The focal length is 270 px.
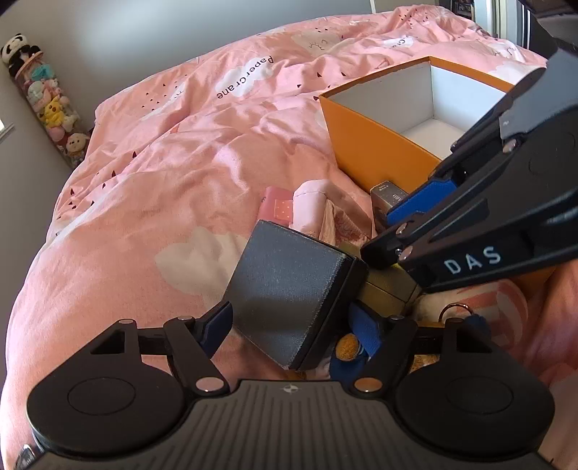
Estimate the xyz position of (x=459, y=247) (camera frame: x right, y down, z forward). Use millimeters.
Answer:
(48, 2, 66)

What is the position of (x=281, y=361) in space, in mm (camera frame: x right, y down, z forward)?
(-5, 64, 134)

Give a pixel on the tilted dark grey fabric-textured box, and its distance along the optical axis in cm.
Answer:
(289, 289), 14.5 cm

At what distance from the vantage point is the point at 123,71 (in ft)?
4.24

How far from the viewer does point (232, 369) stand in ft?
0.53

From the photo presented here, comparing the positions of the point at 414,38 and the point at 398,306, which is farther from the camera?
the point at 414,38

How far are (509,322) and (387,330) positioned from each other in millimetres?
109

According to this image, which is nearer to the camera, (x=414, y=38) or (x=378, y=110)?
(x=378, y=110)

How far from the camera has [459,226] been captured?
0.236 ft

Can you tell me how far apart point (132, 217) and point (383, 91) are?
1.152 feet

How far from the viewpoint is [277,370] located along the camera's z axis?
6.82 inches

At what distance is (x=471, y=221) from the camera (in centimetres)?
6.8

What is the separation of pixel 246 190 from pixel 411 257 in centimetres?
22.5

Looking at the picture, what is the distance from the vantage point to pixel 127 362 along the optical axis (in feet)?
0.20

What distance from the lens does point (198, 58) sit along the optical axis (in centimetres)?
86.8

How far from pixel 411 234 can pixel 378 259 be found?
1.67 inches

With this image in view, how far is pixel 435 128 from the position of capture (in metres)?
0.36

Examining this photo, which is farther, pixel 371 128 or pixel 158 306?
pixel 371 128
